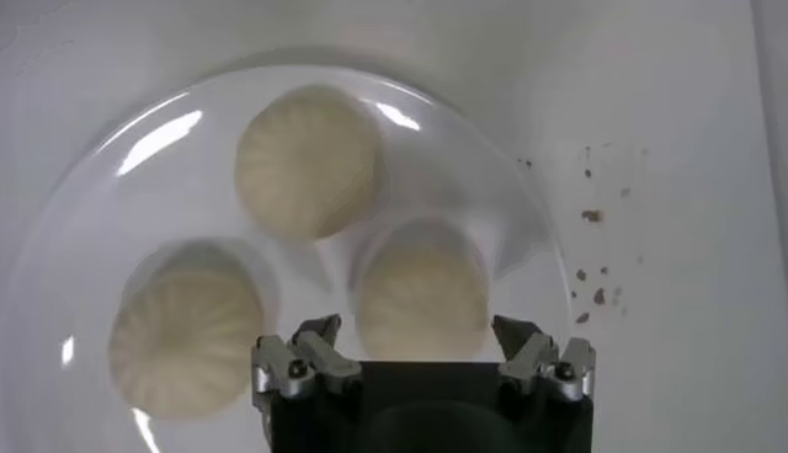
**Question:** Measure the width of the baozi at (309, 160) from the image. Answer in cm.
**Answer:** About 8.6 cm.

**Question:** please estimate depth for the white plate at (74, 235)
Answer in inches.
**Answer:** About 8.4 in.

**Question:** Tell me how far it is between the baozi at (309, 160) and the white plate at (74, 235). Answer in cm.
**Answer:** About 13.2 cm.

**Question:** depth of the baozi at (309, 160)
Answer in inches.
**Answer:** About 8.6 in.

